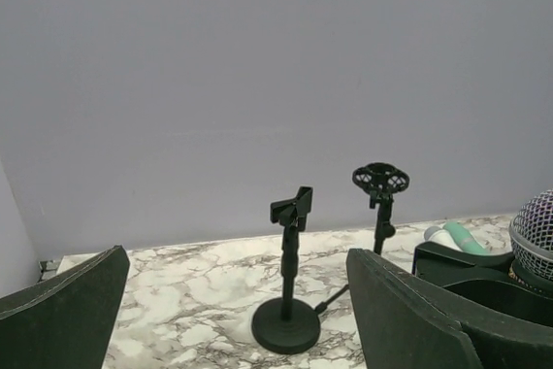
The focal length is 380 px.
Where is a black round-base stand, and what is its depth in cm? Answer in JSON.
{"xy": [277, 335], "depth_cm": 57.4}
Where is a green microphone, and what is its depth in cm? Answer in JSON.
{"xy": [463, 238], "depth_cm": 76.0}
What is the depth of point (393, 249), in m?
0.792
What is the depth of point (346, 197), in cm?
83.0
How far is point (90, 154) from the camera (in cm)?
69.3
